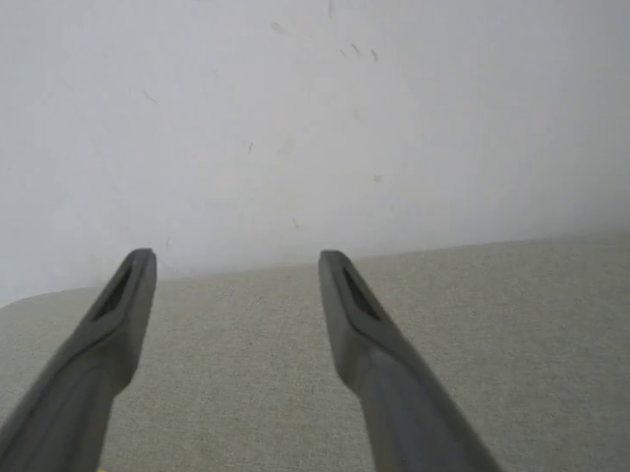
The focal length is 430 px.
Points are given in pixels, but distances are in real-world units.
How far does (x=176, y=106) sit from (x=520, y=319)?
460 mm

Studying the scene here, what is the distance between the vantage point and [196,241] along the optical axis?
682 millimetres

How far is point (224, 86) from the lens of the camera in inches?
20.73

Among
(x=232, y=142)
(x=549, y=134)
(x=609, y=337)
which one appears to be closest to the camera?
(x=609, y=337)

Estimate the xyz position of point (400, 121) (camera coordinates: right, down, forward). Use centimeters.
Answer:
(9.9, -13.5, 52.4)

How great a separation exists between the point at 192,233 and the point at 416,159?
1.163ft

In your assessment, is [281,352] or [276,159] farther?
[276,159]

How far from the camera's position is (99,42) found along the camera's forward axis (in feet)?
1.692

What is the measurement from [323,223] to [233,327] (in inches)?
10.19

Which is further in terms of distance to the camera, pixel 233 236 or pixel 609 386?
pixel 233 236

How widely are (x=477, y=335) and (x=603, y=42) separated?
329 mm

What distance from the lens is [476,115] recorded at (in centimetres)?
50.8

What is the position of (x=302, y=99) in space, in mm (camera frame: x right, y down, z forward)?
(-16, -168, 523)

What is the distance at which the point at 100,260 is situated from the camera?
0.752 metres

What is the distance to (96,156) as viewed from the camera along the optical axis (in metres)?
0.621

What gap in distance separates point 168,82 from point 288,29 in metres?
0.175

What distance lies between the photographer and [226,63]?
510 millimetres

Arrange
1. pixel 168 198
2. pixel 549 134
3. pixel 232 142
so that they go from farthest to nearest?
pixel 168 198 → pixel 232 142 → pixel 549 134

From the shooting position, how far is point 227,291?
18.20 inches

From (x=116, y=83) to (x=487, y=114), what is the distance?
0.469 m

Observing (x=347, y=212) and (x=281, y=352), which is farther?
(x=347, y=212)

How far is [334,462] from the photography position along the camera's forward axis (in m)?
0.270

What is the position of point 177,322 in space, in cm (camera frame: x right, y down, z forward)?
(-14.1, 8.9, 42.8)
